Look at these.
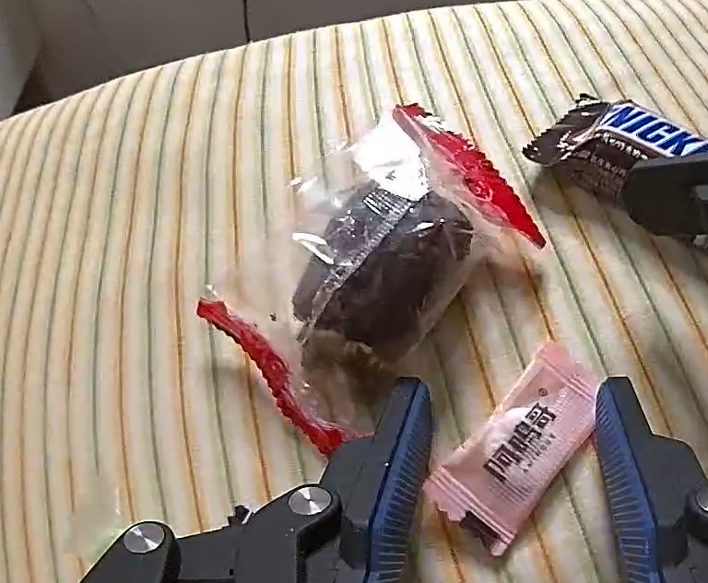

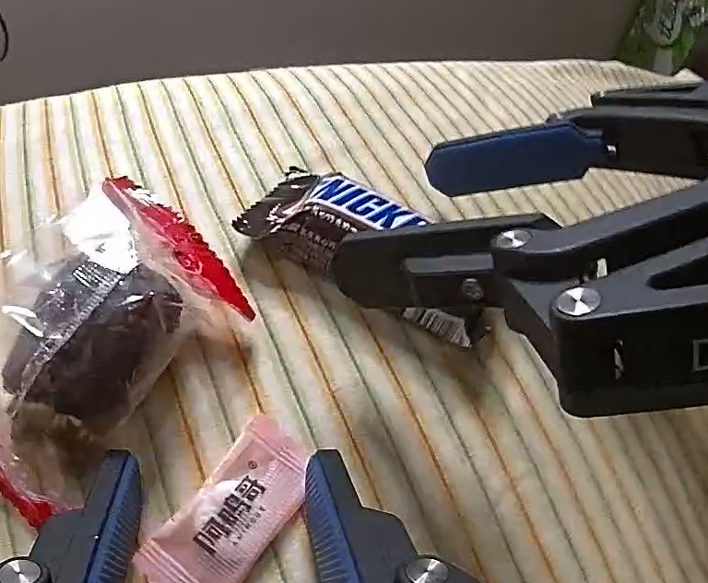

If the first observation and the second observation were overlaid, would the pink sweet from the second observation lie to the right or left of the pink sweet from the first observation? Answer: Left.
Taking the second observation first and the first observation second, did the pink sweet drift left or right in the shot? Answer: Right.
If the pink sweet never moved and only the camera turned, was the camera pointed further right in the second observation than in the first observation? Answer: Yes.
